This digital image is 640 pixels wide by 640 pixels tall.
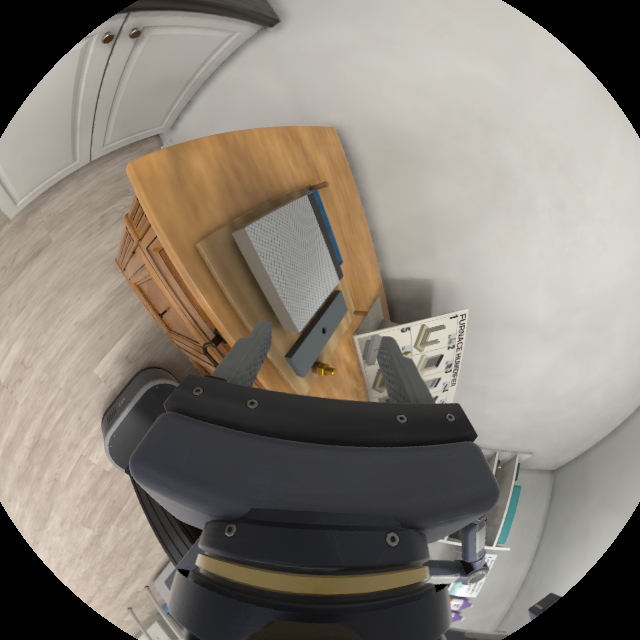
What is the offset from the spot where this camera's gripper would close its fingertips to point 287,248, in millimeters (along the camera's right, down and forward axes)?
(-44, -102, 95)

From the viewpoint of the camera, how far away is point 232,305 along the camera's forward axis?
0.257 m

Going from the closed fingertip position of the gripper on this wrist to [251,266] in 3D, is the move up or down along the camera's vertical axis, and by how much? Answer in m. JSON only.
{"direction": "up", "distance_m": 0.078}

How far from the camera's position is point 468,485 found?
4.0 centimetres

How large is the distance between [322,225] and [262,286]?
134mm

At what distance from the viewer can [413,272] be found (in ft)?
1.998

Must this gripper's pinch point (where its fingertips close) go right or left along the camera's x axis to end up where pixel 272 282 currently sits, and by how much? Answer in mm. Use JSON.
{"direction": "left", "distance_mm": 58}

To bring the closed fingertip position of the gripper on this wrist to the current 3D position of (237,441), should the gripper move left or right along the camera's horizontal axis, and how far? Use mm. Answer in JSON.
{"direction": "left", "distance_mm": 27}

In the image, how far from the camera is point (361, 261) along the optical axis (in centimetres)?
53.7

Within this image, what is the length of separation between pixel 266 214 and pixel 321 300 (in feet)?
0.480

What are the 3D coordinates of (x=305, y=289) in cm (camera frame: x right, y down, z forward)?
(-1.9, -4.1, 29.2)

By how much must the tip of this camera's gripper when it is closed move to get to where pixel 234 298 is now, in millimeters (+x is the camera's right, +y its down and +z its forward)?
(-107, -41, 88)

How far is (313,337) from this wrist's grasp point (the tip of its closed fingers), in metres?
0.198

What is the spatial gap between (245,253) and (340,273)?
0.174 m

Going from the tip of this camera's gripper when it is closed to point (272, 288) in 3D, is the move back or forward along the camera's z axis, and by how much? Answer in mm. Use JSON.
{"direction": "forward", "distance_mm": 90}

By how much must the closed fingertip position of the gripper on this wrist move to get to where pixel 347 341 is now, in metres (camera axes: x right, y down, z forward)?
(0.059, 0.034, 0.344)

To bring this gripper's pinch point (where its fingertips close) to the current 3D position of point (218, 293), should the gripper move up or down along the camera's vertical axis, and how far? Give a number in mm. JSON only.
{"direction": "up", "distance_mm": 47}

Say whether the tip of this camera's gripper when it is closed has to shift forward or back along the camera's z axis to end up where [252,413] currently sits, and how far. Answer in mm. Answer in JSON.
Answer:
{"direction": "back", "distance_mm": 100}

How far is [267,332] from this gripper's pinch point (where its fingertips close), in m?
0.044

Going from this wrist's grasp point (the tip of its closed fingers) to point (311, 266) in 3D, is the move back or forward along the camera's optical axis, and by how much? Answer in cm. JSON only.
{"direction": "forward", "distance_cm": 13.5}
